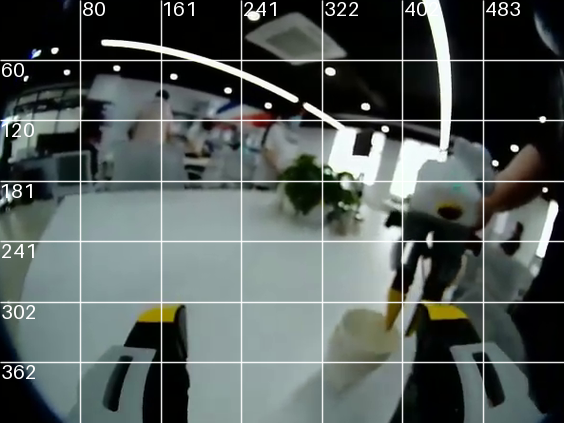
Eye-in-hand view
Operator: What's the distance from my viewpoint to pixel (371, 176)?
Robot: Approximately 509.8 centimeters.
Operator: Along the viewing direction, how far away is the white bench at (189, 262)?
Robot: Approximately 42.5 centimeters.
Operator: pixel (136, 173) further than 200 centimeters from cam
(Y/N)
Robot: N.
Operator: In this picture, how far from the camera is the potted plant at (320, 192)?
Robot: Approximately 83.4 centimeters.
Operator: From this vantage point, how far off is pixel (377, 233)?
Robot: Approximately 103.0 centimeters.
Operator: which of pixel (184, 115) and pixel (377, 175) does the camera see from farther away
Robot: Pixel (377, 175).
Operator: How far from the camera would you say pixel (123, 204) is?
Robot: Approximately 63.7 centimeters.
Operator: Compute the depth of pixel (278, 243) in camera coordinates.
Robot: Approximately 64.2 centimeters.
